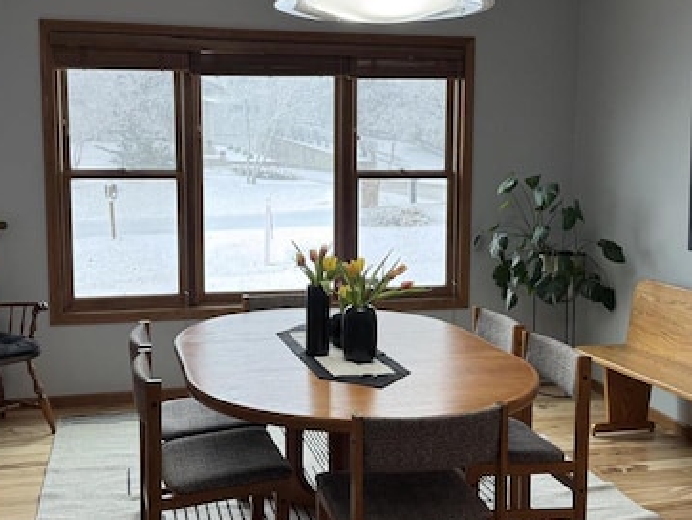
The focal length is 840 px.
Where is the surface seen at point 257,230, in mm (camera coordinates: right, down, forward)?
(-527, -177, 4966)

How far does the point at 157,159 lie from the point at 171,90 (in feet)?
1.29

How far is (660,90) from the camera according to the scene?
454 centimetres

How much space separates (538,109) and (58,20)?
2887 mm

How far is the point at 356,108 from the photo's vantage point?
16.4 ft

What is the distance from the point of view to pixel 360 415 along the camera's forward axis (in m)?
2.12

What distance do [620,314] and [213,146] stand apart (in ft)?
8.46

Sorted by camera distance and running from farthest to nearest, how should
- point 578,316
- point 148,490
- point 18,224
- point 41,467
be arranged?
point 578,316 > point 18,224 > point 41,467 > point 148,490

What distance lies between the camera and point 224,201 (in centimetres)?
488

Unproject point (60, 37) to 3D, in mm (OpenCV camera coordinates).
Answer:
(-1538, -1199, 4476)

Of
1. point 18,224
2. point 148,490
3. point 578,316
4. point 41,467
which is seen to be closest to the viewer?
point 148,490

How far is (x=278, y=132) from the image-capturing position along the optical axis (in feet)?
16.1

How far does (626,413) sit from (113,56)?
11.0ft

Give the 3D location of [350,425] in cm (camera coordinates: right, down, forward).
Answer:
(1, 43, 220)

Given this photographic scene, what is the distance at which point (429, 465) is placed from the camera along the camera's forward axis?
2.16 m

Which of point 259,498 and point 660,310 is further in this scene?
point 660,310

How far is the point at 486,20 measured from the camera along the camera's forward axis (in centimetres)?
509

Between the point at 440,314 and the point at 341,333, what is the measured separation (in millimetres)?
2375

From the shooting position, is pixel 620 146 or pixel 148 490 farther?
pixel 620 146

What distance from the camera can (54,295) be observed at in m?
4.63

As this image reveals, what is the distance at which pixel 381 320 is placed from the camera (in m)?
3.48

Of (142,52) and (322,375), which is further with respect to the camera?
(142,52)

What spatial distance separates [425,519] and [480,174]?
323cm
